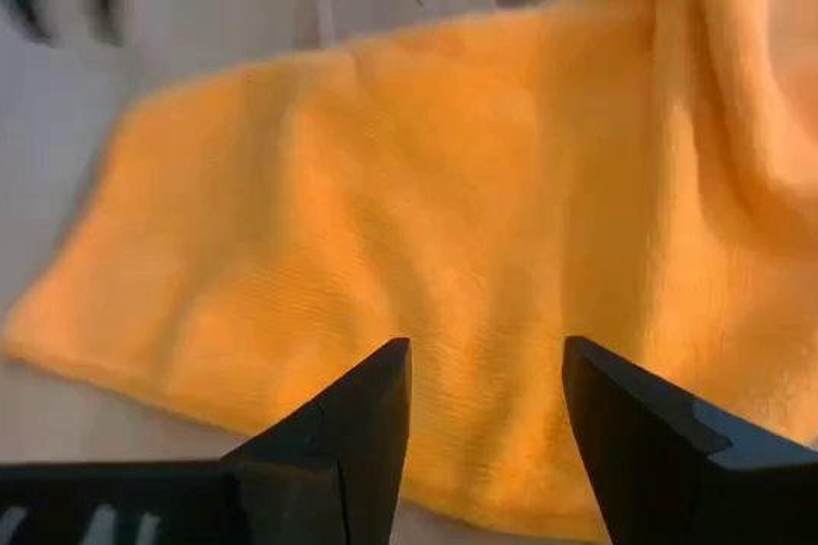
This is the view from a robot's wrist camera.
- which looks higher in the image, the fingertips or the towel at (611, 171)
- The towel at (611, 171) is higher in the image.
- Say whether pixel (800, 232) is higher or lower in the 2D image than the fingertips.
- Pixel (800, 232) is higher in the 2D image.
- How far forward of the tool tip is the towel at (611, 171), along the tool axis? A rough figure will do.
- 3 inches or so.
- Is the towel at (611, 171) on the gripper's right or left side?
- Confirmed: right.
